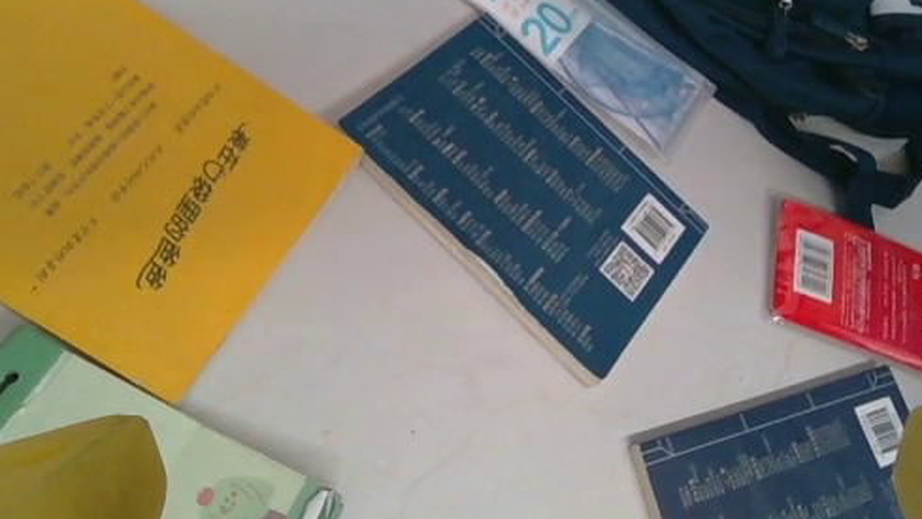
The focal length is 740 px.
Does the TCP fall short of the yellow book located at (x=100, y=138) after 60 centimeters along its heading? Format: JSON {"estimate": false}
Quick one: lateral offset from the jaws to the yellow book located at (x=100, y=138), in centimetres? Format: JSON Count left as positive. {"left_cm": 18.6}
